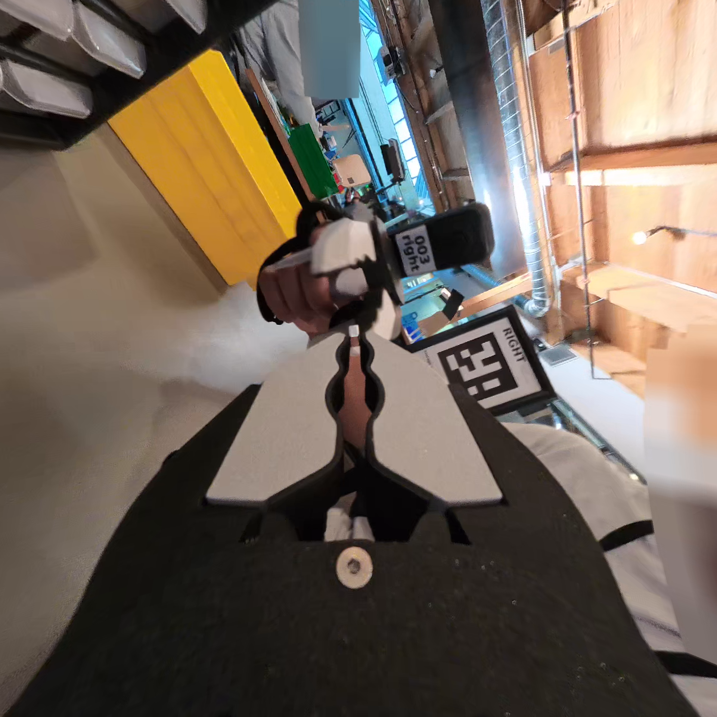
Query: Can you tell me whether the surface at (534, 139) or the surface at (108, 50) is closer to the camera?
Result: the surface at (108, 50)
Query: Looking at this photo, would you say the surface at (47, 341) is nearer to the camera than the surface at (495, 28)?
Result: yes
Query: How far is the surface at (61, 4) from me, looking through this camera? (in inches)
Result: 5.1 inches
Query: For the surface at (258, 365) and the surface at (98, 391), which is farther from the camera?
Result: the surface at (258, 365)
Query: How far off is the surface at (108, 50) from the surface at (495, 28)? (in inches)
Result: 159.0 inches
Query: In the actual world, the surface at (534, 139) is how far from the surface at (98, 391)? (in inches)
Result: 166.8 inches
